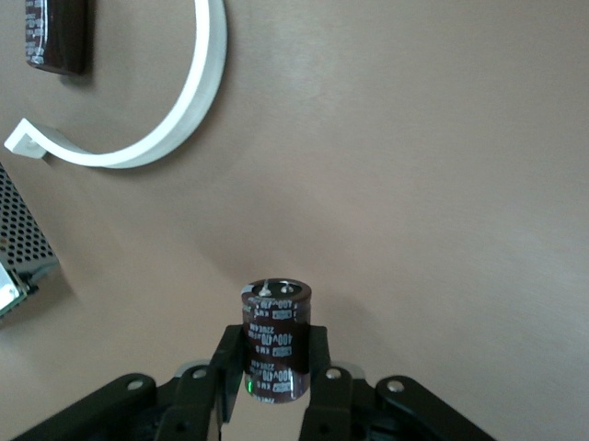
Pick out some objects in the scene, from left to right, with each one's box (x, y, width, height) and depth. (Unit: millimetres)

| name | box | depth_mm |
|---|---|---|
| perforated metal power supply | [0, 164, 59, 155] | 252 |
| white curved plastic part | [5, 0, 222, 168] | 237 |

